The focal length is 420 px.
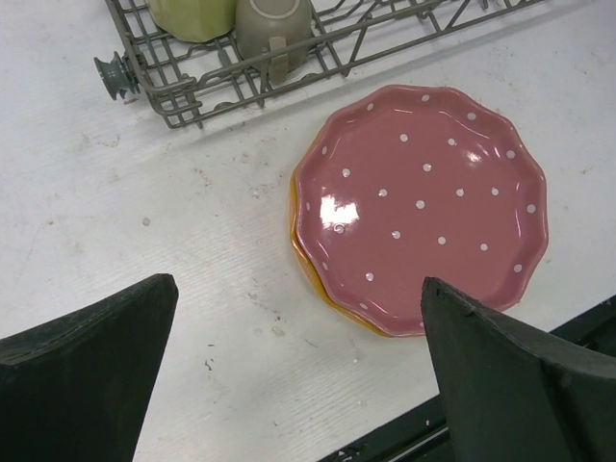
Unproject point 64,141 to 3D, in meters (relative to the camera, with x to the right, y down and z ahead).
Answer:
(-0.208, -0.076, 0.356)

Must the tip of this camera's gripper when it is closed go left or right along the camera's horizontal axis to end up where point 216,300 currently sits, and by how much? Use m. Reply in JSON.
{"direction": "left", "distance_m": 0.073}

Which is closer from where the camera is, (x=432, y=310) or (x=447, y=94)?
(x=432, y=310)

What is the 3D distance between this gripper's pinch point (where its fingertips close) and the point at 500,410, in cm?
8.0

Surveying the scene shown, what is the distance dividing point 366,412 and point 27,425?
1.031 feet

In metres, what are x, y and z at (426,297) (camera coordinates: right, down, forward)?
(0.041, 0.023, 0.141)

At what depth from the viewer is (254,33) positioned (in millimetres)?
336

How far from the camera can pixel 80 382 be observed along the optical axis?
0.089 meters

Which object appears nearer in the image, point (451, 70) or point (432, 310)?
point (432, 310)

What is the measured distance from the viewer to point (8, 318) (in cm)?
32.7

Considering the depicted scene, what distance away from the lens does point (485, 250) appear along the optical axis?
327 millimetres

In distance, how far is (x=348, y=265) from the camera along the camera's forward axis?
0.319 meters

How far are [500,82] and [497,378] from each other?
40.5 cm

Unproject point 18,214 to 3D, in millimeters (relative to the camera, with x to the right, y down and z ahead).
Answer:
(-238, -14, 342)

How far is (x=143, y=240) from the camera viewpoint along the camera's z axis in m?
0.350

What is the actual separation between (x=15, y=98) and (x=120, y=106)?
0.286ft

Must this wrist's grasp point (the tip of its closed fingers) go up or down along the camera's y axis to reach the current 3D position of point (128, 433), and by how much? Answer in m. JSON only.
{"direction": "down", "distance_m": 0.036}

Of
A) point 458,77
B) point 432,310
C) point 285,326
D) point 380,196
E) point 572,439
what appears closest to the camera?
point 572,439

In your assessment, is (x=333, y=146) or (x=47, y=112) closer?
(x=333, y=146)

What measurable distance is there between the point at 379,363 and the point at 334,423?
0.062 meters

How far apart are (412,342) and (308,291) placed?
102 millimetres

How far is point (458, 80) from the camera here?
41.0 centimetres

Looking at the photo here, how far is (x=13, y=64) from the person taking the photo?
1.190 ft

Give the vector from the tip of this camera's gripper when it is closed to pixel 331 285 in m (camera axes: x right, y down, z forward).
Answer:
(0.021, 0.021, 0.159)

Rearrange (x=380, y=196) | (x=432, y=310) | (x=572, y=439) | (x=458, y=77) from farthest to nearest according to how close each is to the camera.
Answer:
(x=458, y=77) → (x=380, y=196) → (x=432, y=310) → (x=572, y=439)

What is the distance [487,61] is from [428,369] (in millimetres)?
307

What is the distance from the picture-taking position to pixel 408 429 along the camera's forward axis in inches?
13.76
